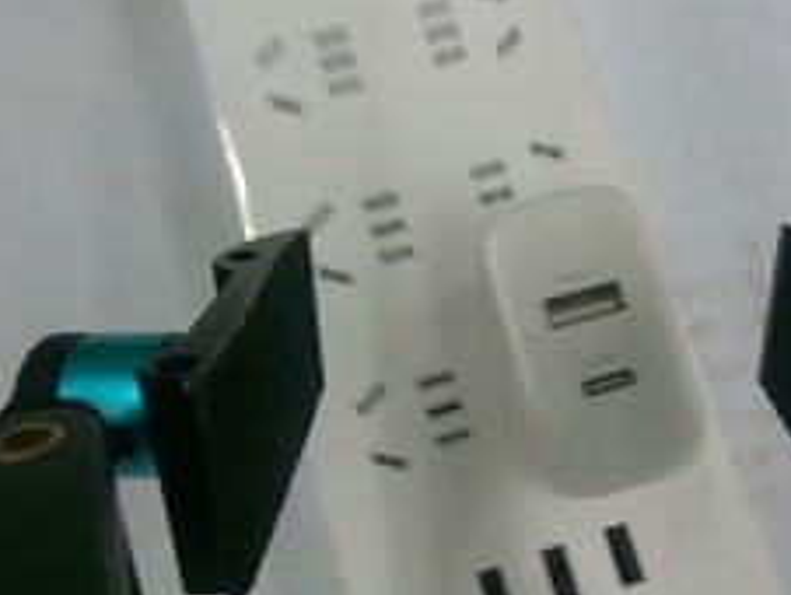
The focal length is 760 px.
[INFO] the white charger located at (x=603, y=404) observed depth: 16.3 cm
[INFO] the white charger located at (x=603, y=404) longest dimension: 6.5 cm
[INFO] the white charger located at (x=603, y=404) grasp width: 3.7 cm
